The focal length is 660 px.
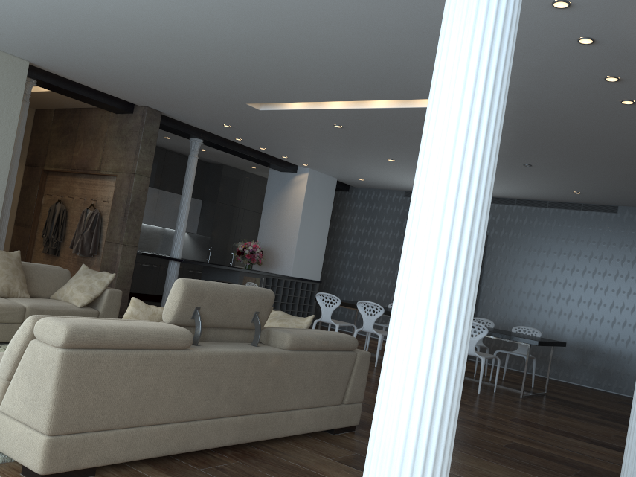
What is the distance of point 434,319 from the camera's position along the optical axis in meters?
1.35

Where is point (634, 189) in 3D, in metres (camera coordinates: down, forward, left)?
(-0.69, 9.35, -4.44)

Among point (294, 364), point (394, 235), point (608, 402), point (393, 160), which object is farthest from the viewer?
point (394, 235)

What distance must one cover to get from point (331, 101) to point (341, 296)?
6.95m

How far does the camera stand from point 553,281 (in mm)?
11288

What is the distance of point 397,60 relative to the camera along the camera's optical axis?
5.68 meters

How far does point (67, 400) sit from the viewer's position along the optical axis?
2.83 m

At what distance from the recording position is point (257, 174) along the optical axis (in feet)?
47.6

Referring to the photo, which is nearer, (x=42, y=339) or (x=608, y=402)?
(x=42, y=339)

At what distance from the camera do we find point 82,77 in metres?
8.19

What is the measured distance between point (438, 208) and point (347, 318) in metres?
12.3

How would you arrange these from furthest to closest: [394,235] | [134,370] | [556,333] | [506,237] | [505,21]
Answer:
[394,235] > [506,237] > [556,333] > [134,370] > [505,21]

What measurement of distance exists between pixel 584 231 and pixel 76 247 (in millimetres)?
8160

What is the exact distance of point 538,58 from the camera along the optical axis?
5.10 meters

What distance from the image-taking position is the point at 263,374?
387 centimetres

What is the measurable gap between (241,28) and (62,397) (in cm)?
368

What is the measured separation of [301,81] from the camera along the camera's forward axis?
6783mm

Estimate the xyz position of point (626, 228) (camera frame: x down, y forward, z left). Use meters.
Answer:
(-0.15, 10.73, -4.99)

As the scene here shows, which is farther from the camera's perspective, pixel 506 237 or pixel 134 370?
pixel 506 237

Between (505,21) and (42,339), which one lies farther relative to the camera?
(42,339)

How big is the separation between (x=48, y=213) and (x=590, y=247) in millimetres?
8842

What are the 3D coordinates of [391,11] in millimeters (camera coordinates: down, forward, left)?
(-1599, 4685, -518)

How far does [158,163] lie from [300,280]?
360cm
